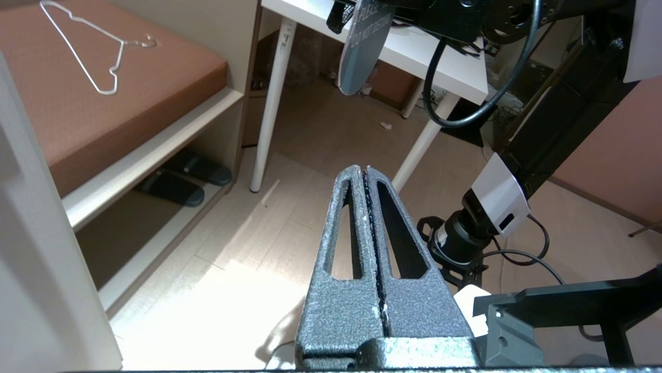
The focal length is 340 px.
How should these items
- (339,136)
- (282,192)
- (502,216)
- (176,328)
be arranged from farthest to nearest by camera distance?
(339,136), (282,192), (176,328), (502,216)

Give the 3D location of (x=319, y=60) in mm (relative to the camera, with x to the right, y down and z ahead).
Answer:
(-66, -746, 1888)

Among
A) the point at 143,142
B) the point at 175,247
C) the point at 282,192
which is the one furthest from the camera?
the point at 282,192

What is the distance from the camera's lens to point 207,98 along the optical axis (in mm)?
918

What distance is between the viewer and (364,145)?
5.695 feet

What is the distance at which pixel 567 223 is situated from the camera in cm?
189.6

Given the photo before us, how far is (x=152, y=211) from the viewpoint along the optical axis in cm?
103.6

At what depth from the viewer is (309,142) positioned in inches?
63.19

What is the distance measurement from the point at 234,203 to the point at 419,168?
968mm

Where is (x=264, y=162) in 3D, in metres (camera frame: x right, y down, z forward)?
(-0.241, -0.106, 1.204)

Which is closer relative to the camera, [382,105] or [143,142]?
[143,142]

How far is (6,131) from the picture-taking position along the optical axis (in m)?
0.31

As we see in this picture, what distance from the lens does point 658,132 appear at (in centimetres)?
178.9

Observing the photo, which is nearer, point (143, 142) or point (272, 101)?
point (143, 142)

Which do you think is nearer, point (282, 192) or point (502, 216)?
point (502, 216)

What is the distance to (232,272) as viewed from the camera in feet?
3.48

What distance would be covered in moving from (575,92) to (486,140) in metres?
1.98

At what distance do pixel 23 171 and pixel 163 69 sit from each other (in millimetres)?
543

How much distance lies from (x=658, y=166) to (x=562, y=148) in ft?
6.93

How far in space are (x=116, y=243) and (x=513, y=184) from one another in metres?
0.99

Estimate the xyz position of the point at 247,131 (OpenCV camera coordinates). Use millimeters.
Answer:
(-350, -254, 1392)

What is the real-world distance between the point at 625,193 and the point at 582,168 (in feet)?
1.01

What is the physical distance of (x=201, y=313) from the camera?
94.8 centimetres
